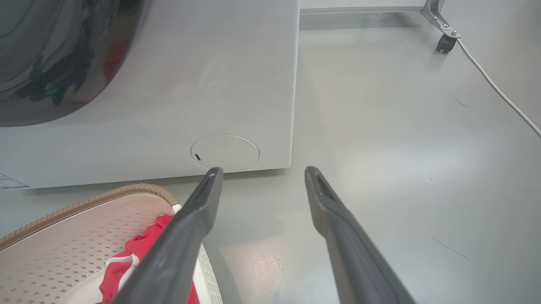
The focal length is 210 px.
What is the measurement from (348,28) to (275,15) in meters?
0.774

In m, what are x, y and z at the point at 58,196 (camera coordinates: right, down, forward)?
(-0.456, 0.060, 0.431)

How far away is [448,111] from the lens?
51.4 cm

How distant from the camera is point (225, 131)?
32.0 cm

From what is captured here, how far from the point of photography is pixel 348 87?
59.1 centimetres

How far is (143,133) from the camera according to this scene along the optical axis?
30.9cm

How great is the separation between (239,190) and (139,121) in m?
0.210

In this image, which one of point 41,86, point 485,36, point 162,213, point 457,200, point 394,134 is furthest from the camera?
point 485,36

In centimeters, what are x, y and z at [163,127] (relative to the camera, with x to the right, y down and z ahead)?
(-15.6, -6.0, 30.3)

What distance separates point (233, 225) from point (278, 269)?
0.360 feet

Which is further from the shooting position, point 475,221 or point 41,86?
point 475,221

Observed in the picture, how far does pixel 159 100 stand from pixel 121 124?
80mm

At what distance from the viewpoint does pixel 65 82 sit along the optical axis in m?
0.198

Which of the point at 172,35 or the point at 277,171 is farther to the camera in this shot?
the point at 277,171

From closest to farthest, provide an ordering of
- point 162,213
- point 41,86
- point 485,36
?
1. point 41,86
2. point 162,213
3. point 485,36

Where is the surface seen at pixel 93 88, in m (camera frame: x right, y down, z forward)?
(-0.182, -0.083, 0.209)

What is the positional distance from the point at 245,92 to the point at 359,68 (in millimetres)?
529

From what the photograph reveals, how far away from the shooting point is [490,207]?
366 mm

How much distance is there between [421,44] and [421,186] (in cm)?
60.3

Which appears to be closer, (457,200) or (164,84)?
(164,84)

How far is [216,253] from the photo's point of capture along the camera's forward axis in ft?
1.154

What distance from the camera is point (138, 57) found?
21.7 cm

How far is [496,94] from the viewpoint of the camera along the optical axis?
540 mm
